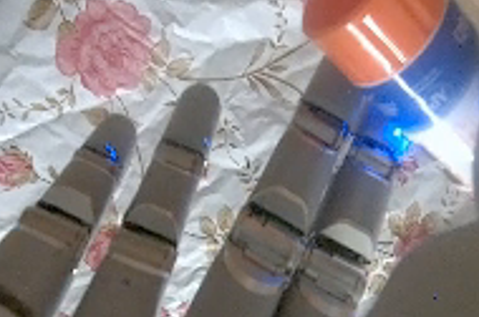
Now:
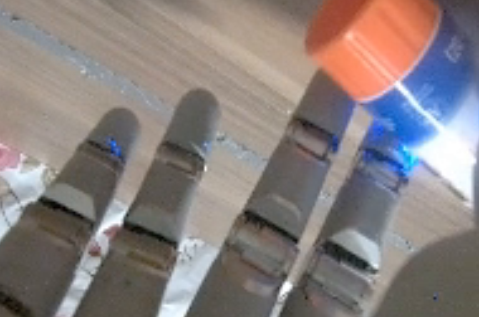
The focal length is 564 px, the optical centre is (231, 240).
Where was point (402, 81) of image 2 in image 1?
moved
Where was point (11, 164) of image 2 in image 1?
out of view
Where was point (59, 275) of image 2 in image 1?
on the gripper
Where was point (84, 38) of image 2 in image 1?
out of view
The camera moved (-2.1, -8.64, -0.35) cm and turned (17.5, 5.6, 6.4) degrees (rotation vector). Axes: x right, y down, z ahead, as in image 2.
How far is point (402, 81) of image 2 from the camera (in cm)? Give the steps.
Match in image 1: it moved, so can't triangulate
Depth by eye ≈ 11.4 cm
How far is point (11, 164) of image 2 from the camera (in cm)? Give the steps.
Match in image 1: out of view, so can't triangulate
Depth by eye ≈ 48.1 cm
